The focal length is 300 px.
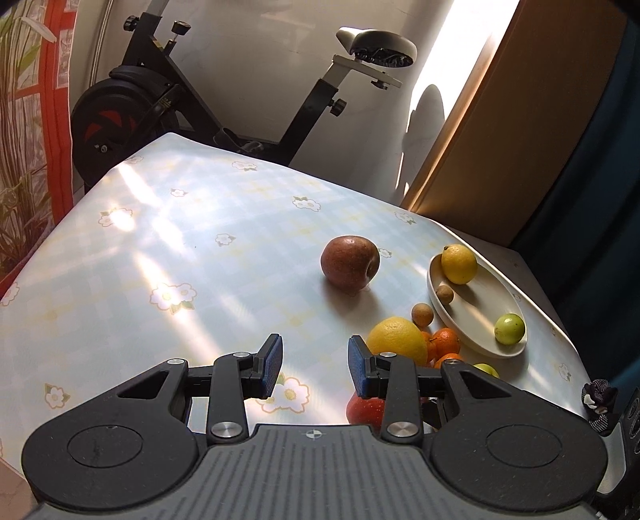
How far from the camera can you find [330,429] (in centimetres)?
6.1

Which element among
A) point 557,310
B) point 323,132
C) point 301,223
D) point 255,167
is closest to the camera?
point 301,223

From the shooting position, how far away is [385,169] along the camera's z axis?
829 mm

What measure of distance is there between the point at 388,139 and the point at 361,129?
223mm

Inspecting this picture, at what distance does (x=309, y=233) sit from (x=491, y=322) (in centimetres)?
29.7

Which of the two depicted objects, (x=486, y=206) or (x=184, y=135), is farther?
(x=184, y=135)

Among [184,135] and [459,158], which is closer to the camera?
[459,158]

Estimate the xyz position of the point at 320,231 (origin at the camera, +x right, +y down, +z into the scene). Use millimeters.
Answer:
(4, -55, 406)

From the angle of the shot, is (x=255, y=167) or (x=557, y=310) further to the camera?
(x=557, y=310)

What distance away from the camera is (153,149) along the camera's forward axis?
0.43 meters

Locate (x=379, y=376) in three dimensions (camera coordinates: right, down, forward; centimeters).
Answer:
(2.2, 3.7, 10.0)

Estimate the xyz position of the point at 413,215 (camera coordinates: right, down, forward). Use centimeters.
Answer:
(18.9, -11.3, 56.2)

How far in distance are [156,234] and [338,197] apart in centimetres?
30.6

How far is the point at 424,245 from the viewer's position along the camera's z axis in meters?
0.48

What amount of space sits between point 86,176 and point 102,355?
3.262 feet

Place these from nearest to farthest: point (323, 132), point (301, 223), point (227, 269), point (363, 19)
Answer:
point (227, 269), point (301, 223), point (363, 19), point (323, 132)

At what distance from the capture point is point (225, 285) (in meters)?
0.29

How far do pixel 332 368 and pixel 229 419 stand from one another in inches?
8.09

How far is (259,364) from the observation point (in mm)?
103

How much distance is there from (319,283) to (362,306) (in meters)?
0.05

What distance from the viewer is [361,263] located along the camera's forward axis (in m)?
0.31

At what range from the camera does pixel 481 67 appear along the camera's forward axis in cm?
40.0

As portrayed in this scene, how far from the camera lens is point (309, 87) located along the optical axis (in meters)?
0.92
